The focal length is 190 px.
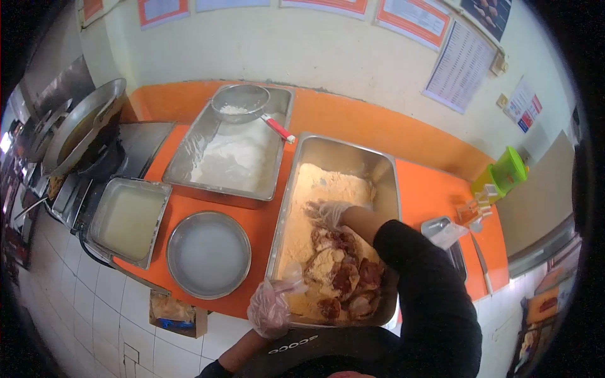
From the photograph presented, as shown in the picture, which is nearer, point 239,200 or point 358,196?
point 239,200

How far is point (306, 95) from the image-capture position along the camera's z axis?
2.587ft

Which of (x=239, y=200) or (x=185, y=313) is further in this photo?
(x=185, y=313)

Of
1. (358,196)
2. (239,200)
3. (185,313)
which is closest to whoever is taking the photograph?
(239,200)

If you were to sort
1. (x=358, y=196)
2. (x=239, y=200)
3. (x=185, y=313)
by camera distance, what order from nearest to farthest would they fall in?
(x=239, y=200) < (x=358, y=196) < (x=185, y=313)

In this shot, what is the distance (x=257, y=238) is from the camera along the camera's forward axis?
0.537 m

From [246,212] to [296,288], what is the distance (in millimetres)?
301

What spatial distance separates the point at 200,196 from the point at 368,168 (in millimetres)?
578

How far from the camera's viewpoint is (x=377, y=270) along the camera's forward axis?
0.450 meters

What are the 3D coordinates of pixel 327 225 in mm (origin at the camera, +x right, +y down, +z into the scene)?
(100, 101, 504)

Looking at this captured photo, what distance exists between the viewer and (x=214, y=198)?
22.11 inches

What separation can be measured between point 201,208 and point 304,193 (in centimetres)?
33.5

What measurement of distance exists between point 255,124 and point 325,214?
0.539m

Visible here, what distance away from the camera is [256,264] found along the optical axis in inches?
20.89

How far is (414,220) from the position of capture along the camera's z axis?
0.658m

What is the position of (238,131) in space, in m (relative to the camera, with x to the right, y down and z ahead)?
(-0.219, -0.238, 0.776)

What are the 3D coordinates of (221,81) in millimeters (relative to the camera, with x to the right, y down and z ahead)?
(-311, -483, 747)

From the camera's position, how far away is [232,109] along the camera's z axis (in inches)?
28.59

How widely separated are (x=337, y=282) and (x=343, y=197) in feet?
0.990

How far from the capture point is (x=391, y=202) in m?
0.527

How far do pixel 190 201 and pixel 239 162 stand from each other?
0.212m

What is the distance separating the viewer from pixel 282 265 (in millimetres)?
497
